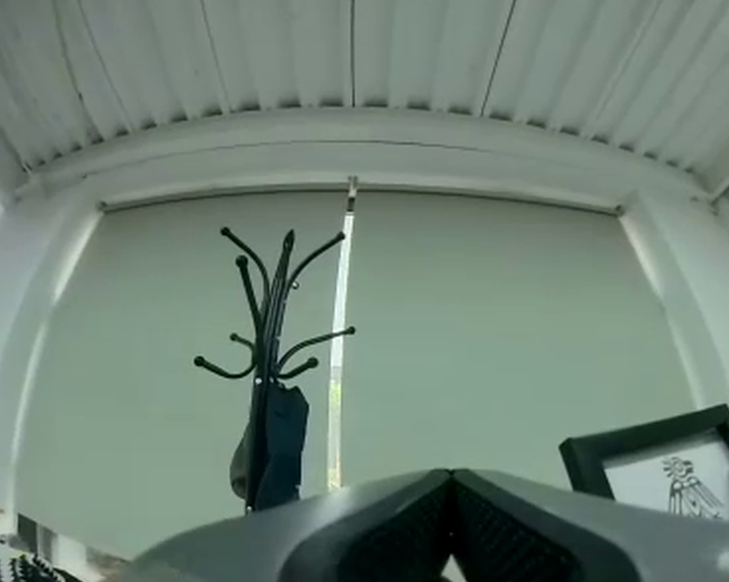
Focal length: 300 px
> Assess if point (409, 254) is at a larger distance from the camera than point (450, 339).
yes
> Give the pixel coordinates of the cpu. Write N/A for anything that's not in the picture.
N/A
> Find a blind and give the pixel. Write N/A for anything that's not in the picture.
(494, 339)
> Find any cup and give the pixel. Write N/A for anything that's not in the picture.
N/A
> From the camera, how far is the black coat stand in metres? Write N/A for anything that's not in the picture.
The depth is 0.61 meters.
